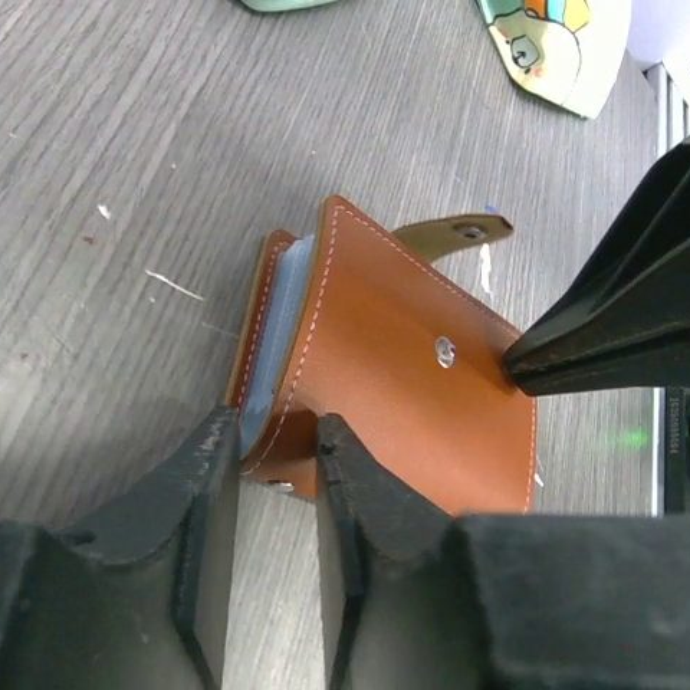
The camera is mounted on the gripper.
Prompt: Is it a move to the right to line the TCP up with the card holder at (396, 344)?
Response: Yes.

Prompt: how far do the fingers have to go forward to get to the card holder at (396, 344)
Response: 26 millimeters.

